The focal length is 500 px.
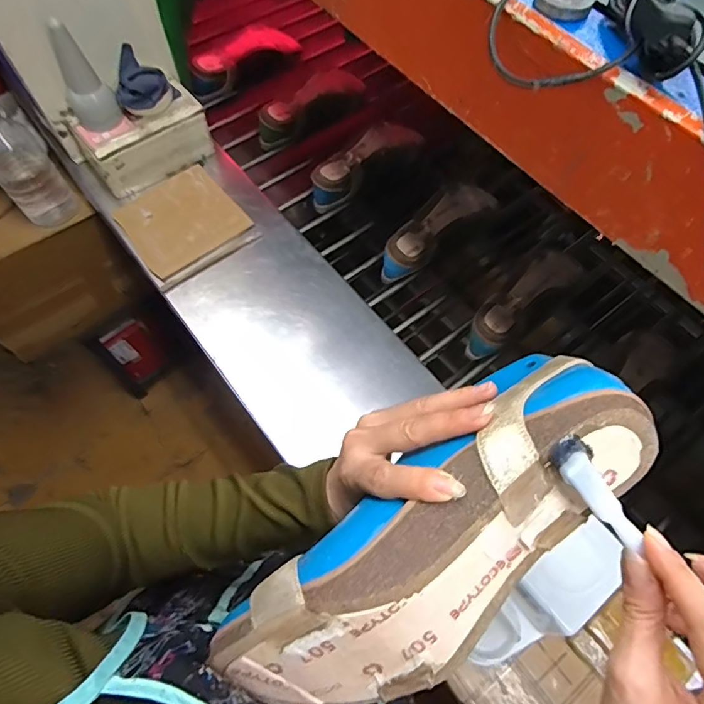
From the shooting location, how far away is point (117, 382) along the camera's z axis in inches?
61.76

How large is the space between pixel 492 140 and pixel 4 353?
1.74 m

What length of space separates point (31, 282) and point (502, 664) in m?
1.05

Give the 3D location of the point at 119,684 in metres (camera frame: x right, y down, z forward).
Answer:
(-0.100, 0.142, 0.217)

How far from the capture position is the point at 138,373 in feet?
4.92

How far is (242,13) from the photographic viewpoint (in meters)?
1.21

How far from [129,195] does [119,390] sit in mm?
867

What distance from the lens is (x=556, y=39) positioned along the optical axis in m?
0.31

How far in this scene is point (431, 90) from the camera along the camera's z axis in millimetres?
429

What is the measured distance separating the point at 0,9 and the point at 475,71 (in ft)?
2.33

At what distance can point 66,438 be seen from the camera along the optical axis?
1.56 metres

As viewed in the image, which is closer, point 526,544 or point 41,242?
point 526,544

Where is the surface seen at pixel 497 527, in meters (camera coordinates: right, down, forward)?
(0.071, 0.086, 0.245)

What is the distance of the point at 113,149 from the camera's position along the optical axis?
0.82 m

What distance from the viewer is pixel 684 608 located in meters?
0.22

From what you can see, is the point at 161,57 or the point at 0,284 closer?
the point at 161,57

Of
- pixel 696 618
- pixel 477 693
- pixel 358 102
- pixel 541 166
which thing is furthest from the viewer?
pixel 358 102

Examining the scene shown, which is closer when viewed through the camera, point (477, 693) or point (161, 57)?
point (477, 693)

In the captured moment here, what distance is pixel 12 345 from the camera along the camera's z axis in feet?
3.60

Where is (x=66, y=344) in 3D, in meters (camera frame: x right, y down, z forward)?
(-0.892, -0.024, 1.582)

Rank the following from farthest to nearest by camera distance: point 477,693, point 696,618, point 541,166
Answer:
point 477,693
point 541,166
point 696,618

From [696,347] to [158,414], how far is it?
1.44 metres

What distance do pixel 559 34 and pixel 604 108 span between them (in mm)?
55
